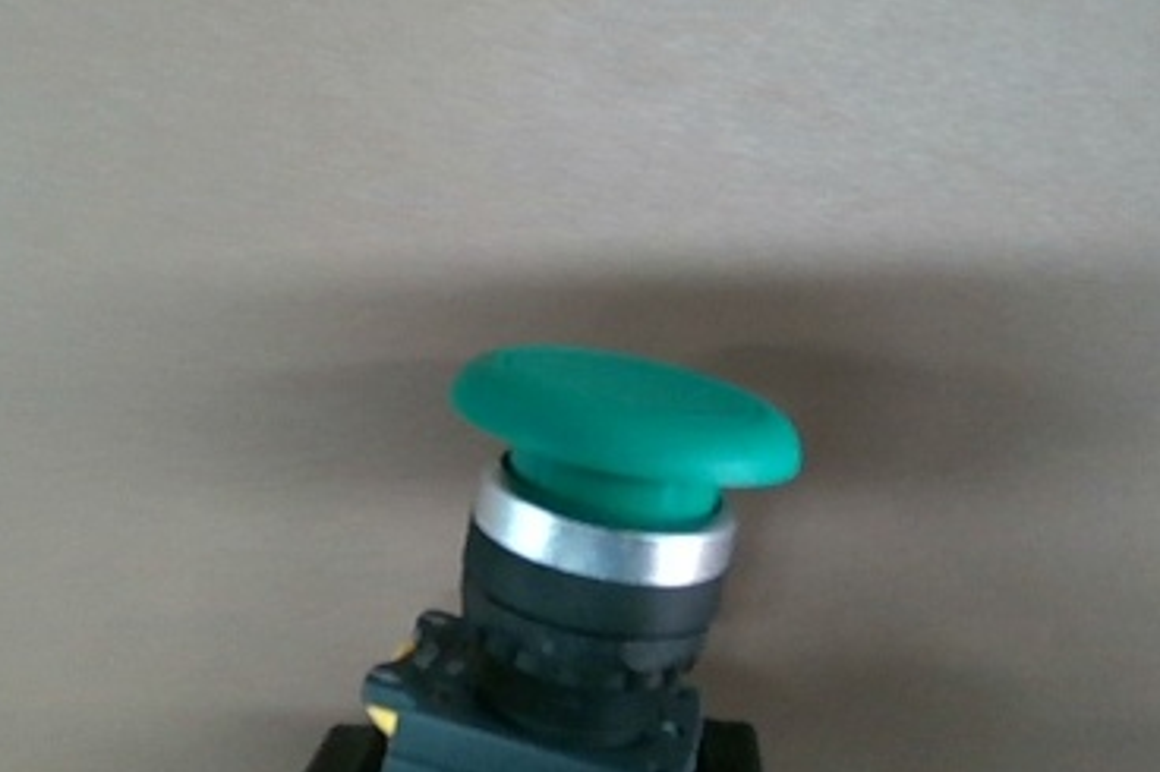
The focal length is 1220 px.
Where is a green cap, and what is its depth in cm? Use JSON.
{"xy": [628, 442], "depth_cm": 13.0}
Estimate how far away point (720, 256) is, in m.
0.162
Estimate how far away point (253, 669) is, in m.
0.179
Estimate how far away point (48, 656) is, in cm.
18.3
